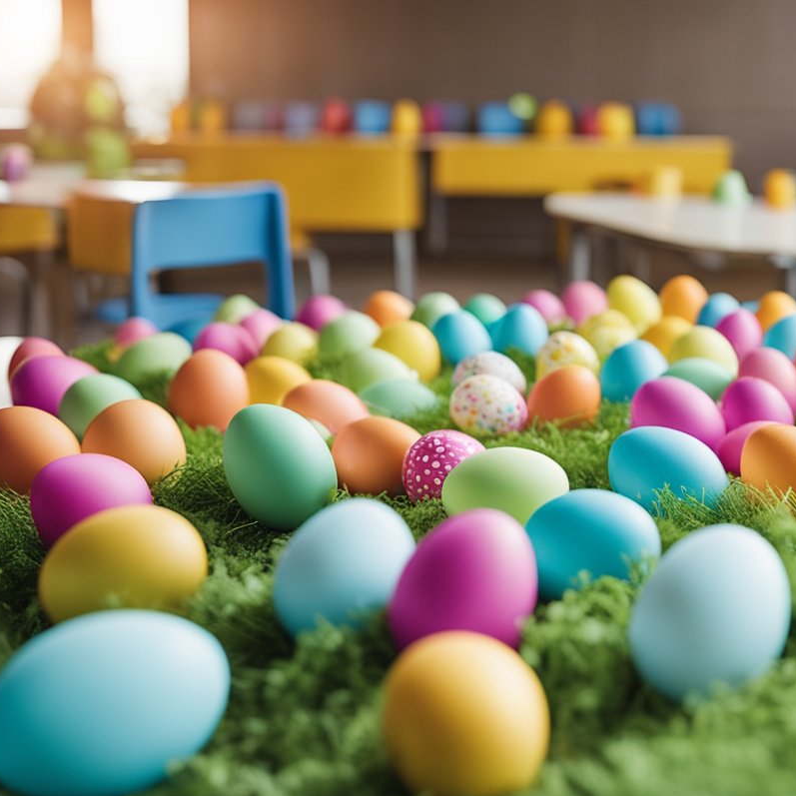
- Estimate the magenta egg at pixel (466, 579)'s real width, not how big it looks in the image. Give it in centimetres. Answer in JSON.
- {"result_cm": 4.5}
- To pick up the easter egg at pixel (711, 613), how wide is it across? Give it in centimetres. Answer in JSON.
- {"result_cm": 4.6}
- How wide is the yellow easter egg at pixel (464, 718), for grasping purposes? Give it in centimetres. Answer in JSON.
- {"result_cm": 4.7}
